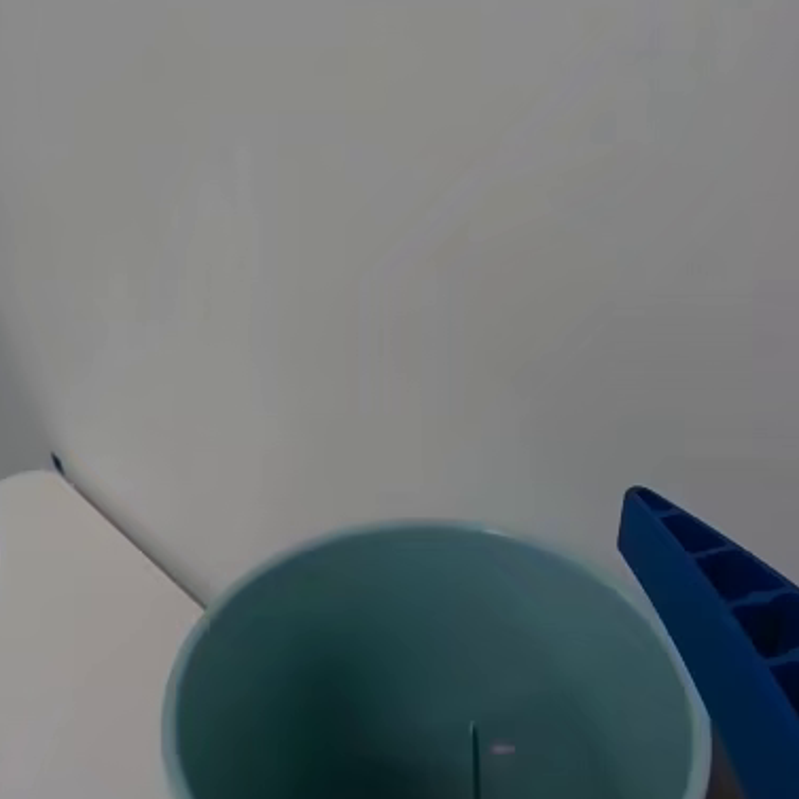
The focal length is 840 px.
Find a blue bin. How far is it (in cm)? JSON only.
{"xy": [439, 749], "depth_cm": 36.7}
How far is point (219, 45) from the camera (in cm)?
43.3
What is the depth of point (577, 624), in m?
0.310
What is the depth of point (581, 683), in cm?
31.4
